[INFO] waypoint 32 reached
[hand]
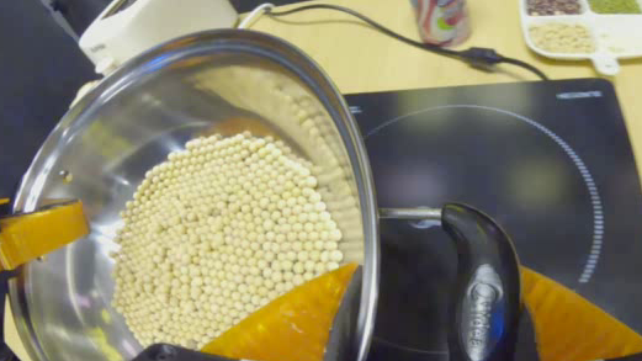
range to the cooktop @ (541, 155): 23.2 cm
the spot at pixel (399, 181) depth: 26.8 cm
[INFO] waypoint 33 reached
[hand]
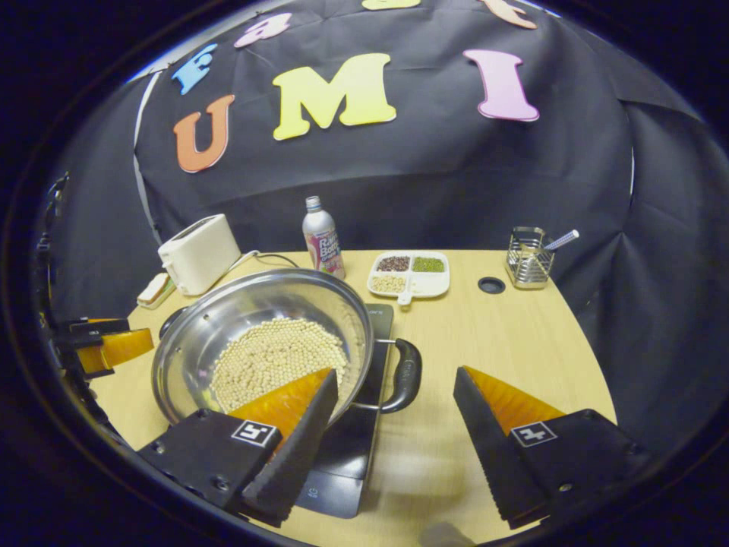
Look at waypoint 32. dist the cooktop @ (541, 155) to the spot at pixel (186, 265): 23.9 cm
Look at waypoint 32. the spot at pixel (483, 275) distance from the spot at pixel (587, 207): 14.2 cm
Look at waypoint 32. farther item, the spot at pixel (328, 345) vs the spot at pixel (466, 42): the spot at pixel (466, 42)
